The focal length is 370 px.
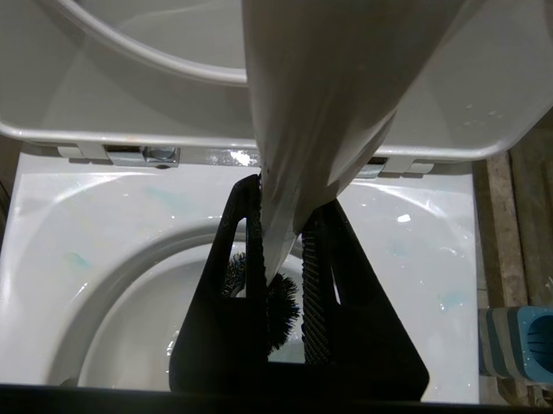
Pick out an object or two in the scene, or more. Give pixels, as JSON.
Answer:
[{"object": "toilet brush", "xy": [322, 86]}]

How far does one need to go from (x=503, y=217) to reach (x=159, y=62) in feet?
2.321

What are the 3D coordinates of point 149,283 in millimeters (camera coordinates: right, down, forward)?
(-126, 75, 356)

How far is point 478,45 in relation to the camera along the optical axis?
0.703 ft

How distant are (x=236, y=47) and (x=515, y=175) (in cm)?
71.2

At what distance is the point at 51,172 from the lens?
1.001 ft

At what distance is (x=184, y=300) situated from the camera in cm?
40.3

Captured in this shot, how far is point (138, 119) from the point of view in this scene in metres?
0.262

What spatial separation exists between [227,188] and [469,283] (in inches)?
8.32

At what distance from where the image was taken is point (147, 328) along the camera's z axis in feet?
1.246

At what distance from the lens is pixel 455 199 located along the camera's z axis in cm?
33.1

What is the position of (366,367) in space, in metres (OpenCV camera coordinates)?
(0.017, 0.030, 0.072)

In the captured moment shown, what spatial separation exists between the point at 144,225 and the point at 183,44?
155 mm

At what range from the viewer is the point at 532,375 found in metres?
0.523

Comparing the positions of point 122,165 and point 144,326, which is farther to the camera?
point 144,326

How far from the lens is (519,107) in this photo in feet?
0.846

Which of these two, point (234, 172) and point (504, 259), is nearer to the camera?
point (234, 172)

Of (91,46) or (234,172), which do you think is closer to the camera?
(91,46)
